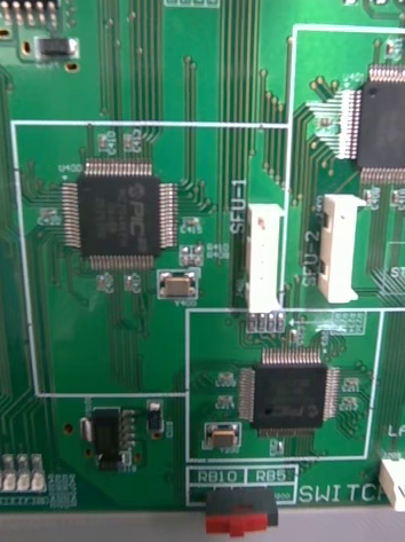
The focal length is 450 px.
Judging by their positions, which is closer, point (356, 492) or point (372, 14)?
point (372, 14)

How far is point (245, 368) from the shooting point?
0.063m

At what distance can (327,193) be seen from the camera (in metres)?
0.055

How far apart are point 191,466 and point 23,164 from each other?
4.8cm

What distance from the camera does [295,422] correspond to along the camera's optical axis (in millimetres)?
64

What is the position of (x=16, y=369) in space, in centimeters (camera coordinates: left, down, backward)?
(2.5, 1.3, -6.3)

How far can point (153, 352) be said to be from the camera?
62 mm

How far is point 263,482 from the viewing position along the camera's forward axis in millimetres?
69

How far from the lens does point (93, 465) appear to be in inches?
2.66

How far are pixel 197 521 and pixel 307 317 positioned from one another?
0.120ft

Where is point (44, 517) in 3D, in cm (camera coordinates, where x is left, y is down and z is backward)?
(2.4, 3.7, -7.0)

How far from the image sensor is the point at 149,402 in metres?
0.064

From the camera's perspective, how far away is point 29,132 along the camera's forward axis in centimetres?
5.3

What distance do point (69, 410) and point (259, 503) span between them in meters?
0.030

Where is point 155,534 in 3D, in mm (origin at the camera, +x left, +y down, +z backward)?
(7, 40, -72)

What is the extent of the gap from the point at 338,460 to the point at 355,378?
14mm

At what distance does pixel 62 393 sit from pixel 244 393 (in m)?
0.025

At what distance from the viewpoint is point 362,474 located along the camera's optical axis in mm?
68

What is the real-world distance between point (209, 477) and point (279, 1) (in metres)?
0.064
